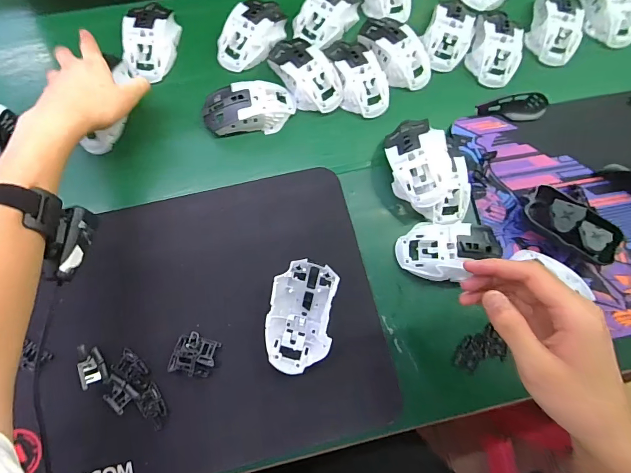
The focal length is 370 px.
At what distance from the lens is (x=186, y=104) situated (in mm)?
472

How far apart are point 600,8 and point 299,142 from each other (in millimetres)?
478

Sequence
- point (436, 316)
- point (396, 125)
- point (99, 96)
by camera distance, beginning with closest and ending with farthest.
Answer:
point (99, 96) < point (436, 316) < point (396, 125)

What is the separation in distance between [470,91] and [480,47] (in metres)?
0.061

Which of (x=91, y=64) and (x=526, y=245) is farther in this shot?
(x=526, y=245)

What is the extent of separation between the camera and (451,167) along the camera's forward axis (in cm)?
44.2

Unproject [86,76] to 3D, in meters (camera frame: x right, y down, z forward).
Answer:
(-0.239, -0.167, 0.365)

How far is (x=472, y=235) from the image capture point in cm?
43.5

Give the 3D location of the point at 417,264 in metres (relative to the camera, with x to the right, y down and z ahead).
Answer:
(0.116, 0.033, 0.441)

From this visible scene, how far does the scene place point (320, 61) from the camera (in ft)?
1.554

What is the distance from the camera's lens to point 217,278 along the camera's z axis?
1.455ft

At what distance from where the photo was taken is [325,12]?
1.654ft

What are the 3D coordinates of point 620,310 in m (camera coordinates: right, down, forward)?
(0.354, 0.086, 0.474)

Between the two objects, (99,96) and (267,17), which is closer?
(99,96)

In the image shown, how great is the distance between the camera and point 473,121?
0.507 meters

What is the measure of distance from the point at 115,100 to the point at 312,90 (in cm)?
23.1

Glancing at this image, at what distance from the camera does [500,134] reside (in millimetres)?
505

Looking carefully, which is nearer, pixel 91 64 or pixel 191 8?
pixel 91 64

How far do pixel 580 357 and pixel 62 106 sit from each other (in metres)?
0.473

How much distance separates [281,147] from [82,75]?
0.769 feet

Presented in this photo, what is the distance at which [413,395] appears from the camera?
423 millimetres

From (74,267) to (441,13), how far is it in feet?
1.798

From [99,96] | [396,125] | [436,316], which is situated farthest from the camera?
[396,125]
